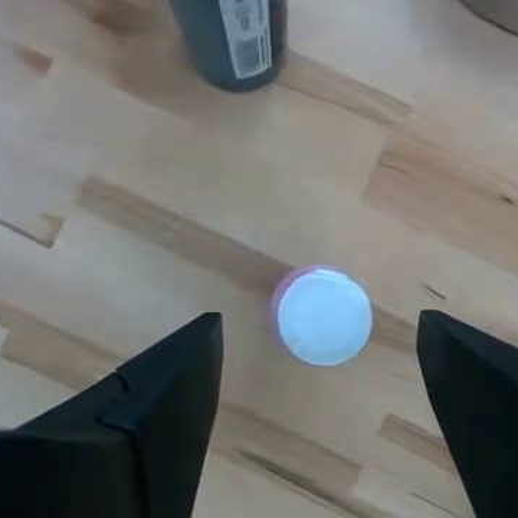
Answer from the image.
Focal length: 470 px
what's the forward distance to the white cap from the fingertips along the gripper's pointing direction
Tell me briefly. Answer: 22 mm along the approach axis.
